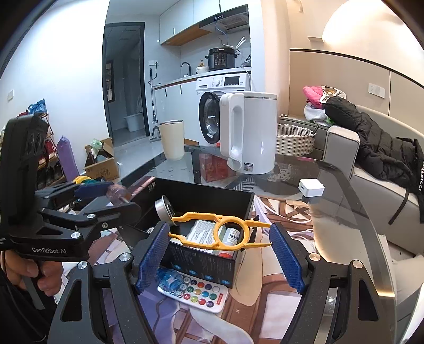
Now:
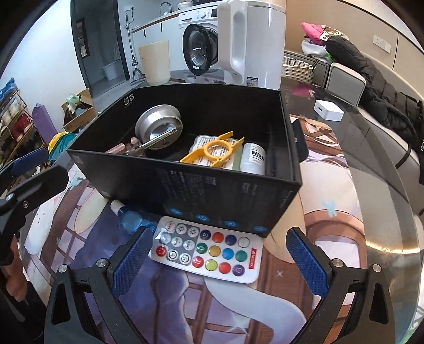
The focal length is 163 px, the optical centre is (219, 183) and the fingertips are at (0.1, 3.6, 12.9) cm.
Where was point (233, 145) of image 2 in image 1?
[219, 230]
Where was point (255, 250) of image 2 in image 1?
[222, 294]
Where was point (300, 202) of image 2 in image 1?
[261, 268]
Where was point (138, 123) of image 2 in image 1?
[158, 207]
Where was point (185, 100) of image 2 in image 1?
[191, 193]
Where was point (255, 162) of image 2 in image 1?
[230, 242]
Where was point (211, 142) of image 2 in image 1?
[205, 225]
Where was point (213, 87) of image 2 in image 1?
[210, 188]
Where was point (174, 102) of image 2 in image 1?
[183, 193]
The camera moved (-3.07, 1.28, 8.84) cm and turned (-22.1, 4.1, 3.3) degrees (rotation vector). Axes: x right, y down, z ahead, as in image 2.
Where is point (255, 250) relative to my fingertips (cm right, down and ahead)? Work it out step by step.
Match in image 1: (222, 294)
Lens distortion: large, but it mostly cancels out here
Corrected for the turn = (222, 294) rotated by (22.1, -4.1, -3.3) degrees = (214, 218)
Shift in x = 214 - 255 = -41 px
Pixels from centre = 214 - 219 = -5 px
Depth = (focal length × move right - pixels from centre × move ahead) / shift = (163 × (-3.07) - (-5) × 8.84) / (-41) = (-500.41 - (-44.2)) / (-41) = -456.21 / (-41) = 11.1 cm
Right of the camera ≈ 2.6 cm
Down from the camera ≈ 4.9 cm
From the fingertips = (right, down, depth) - fingertips = (2.6, 4.9, 11.1) - (0.1, 3.6, 12.9) = (2.5, 1.3, -1.8) cm
Is that point where the fingertips would close? maybe
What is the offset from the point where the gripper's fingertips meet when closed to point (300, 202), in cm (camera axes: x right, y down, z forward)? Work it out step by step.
Match in image 1: (261, 268)
Lens distortion: large, but it mostly cancels out here
Corrected for the turn = (261, 268) rotated by (22.1, -4.1, -3.3) degrees = (247, 196)
Shift in x = 247 - 300 = -53 px
Pixels from centre = 247 - 219 = 28 px
Depth = (focal length × move right - pixels from centre × move ahead) / shift = (163 × (-3.07) - 28 × 8.84) / (-53) = (-500.41 - 247.52) / (-53) = -747.93 / (-53) = 14.1 cm
Right of the camera ≈ 7.7 cm
Down from the camera ≈ 1.8 cm
From the fingertips = (right, down, depth) - fingertips = (7.7, 1.8, 14.1) - (0.1, 3.6, 12.9) = (7.6, -1.8, 1.2) cm
Is that point where the fingertips would close? no
